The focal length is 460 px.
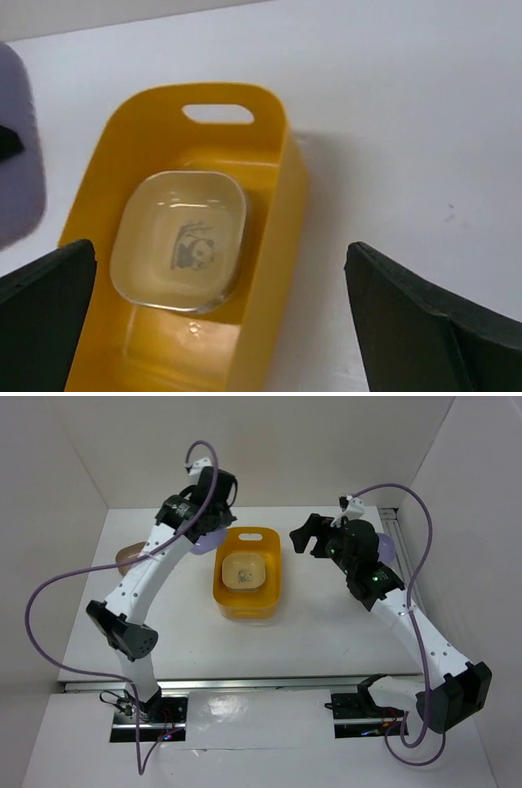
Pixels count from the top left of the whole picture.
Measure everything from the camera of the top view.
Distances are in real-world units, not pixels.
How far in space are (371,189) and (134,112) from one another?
10.19 inches

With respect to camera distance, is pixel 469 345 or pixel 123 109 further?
pixel 123 109

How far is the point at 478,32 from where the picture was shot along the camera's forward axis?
493mm

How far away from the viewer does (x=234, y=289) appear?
0.44 m

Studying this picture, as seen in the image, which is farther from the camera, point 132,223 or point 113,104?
point 113,104

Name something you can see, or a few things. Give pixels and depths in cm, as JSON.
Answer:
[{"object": "pale cream rounded-square plate", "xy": [182, 241], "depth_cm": 49.1}]

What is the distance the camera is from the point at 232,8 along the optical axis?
2.105 feet

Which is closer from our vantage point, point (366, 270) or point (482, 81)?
point (366, 270)

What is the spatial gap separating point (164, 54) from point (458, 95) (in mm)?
396

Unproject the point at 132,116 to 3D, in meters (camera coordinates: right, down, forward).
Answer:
(-0.138, -0.084, 0.487)

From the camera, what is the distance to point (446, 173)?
44.8cm

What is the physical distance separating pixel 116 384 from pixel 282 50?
42.9cm

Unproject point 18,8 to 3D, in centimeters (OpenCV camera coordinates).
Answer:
(-40.3, -31.0, 73.6)

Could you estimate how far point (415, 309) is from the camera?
9.3cm

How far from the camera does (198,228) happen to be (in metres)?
0.49

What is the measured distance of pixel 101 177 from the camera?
473 millimetres

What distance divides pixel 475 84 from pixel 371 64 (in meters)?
0.11

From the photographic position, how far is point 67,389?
1.318 feet
